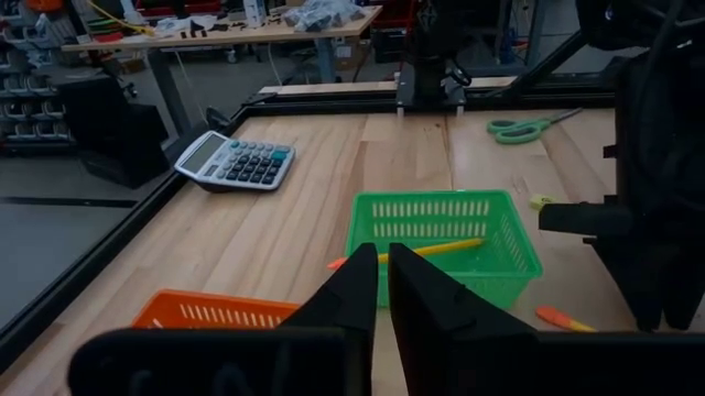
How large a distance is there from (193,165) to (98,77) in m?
1.898

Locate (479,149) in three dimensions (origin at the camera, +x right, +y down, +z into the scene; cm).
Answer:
(18.8, -7.8, 53.5)

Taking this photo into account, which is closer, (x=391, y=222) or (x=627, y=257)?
(x=627, y=257)

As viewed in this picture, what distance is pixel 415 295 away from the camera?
0.247 feet

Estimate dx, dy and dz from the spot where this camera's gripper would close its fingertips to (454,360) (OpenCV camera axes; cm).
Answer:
(0.6, 0.6, -5.3)

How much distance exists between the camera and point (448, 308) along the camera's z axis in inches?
2.58

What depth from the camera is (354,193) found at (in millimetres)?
472

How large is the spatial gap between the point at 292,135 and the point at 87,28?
241.1 centimetres

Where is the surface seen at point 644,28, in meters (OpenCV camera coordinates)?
(0.199, -0.119, 0.243)

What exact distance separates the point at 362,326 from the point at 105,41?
272.7 cm

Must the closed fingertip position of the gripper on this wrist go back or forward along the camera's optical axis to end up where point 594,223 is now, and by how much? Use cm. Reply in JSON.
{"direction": "forward", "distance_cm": 13.8}

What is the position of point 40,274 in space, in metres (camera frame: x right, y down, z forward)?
(-1.498, 0.350, 1.681)

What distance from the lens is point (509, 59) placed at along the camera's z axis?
117.35 inches

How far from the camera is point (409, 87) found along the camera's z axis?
0.692 metres

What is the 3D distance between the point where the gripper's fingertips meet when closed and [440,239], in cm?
28.2

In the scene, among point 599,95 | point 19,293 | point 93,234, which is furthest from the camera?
point 93,234

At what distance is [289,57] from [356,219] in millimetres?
3625

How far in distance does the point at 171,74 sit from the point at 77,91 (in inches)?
31.77

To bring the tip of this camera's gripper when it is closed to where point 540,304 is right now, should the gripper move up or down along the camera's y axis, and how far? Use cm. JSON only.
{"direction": "down", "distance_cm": 7.0}

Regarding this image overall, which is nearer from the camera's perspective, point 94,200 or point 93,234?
point 93,234

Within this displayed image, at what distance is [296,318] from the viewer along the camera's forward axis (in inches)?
2.48

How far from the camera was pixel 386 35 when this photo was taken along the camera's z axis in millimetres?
3586

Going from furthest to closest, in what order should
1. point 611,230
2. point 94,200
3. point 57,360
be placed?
point 94,200, point 57,360, point 611,230

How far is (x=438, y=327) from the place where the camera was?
6.2 centimetres

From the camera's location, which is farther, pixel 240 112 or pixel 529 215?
pixel 240 112

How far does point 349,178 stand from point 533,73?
0.387m

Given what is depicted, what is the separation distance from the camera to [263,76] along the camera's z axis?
3482 mm
